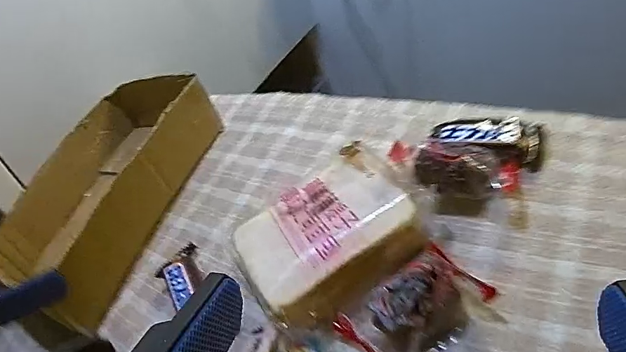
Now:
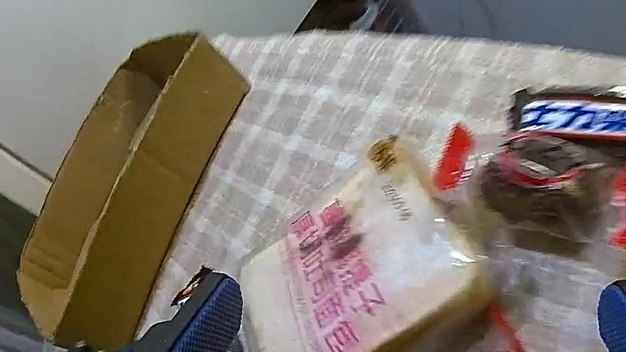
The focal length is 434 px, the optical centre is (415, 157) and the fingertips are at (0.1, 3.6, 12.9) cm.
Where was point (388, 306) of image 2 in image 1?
[356, 233]
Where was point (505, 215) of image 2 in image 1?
[430, 186]
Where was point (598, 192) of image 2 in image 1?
[491, 171]
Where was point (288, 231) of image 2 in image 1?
[277, 202]
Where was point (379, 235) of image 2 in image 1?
[347, 198]
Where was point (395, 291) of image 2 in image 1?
[361, 225]
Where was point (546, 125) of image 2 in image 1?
[455, 138]
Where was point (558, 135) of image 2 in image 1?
[464, 142]
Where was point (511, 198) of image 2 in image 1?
[436, 169]
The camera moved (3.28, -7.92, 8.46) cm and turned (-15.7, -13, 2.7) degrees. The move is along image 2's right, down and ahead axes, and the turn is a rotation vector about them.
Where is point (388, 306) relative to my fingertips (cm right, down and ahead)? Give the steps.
In image 1: (356, 233)
Lens distortion: small
With the camera's turn undone = (356, 233) rotated by (15.7, 13, -2.7) degrees = (456, 113)
Parallax in y = 113 - 306 = -193 px
Pixels from centre = 113 - 157 = -44 px
Depth = (focal length × move down - pixels from centre × move ahead) / parallax = (434 × (-7.92) - (-44) × 8.46) / (-193) = (-3437.28 - (-372.24)) / (-193) = -3065.04 / (-193) = 15.9 cm
Right of the camera ≈ -1.0 cm
Down from the camera ≈ 5.7 cm
From the fingertips = (right, down, depth) - fingertips = (-1.0, 5.7, 15.9) - (0.1, 3.6, 12.9) = (-1.1, 2.1, 3.0) cm
Would the fingertips close on that exact spot? no
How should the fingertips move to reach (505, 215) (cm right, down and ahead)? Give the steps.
In image 1: (430, 186)
Lens distortion: small
With the camera's turn undone = (430, 186) rotated by (15.7, 13, -2.7) degrees = (532, 61)
Parallax in y = 61 - 215 = -154 px
Pixels from centre = 61 - 157 = -96 px
Depth = (focal length × move down - pixels from centre × move ahead) / parallax = (434 × (-7.92) - (-96) × 8.46) / (-154) = (-3437.28 - (-812.16)) / (-154) = -2625.12 / (-154) = 17.0 cm
Right of the camera = (x - centre x) × depth / focal length = (505 - 415) × 17.0 / 434 = 3.5 cm
Down from the camera = (y - centre y) × depth / focal length = (215 - 157) × 17.0 / 434 = 2.3 cm
From the fingertips = (right, down, depth) - fingertips = (3.5, 2.3, 17.0) - (0.1, 3.6, 12.9) = (3.4, -1.3, 4.1) cm
Would the fingertips close on that exact spot? no
